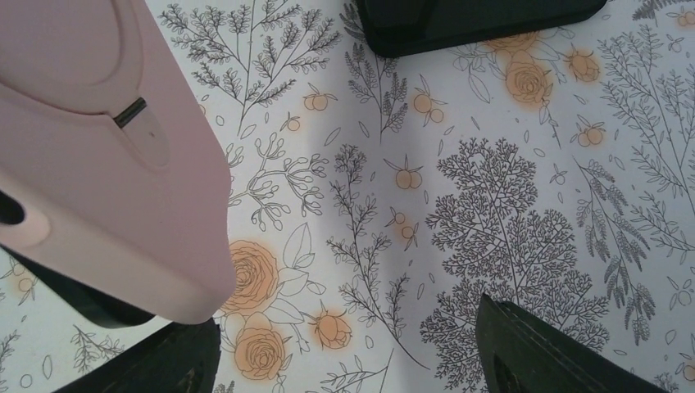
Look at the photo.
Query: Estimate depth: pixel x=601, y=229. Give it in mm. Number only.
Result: 205
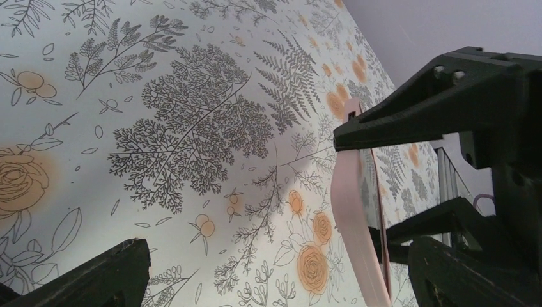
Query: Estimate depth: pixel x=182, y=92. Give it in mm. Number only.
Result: 199
